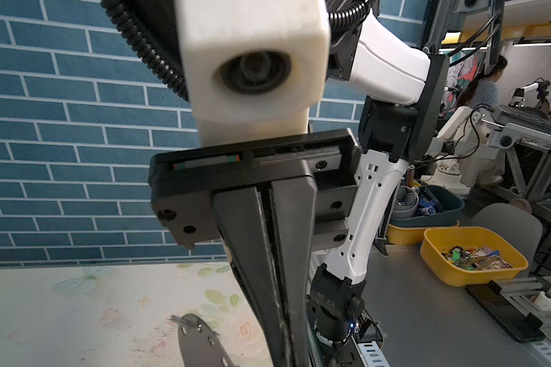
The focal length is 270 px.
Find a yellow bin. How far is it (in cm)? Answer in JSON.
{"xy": [442, 238], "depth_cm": 82.4}
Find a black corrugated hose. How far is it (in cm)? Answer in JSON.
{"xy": [122, 19], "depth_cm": 11.1}
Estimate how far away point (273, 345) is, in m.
0.09
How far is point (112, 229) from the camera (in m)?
0.70
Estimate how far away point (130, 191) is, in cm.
66.1
